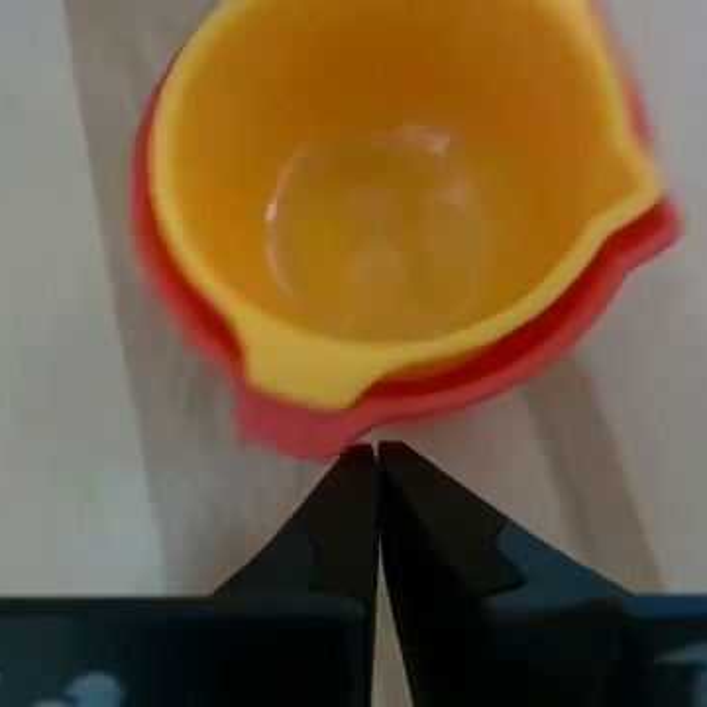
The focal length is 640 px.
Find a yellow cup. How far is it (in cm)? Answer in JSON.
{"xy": [401, 167], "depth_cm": 13.8}
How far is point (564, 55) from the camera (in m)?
0.10
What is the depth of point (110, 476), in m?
0.15
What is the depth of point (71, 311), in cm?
16.3
